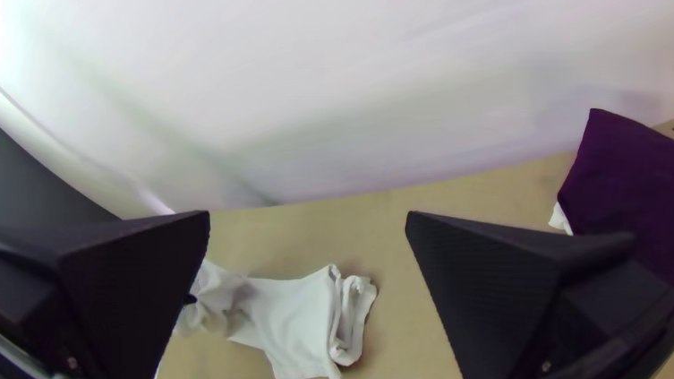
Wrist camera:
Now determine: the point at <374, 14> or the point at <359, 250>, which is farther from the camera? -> The point at <359, 250>
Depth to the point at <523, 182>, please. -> 43.7 cm
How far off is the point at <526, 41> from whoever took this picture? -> 35.3 cm
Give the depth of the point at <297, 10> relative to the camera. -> 37.6 cm
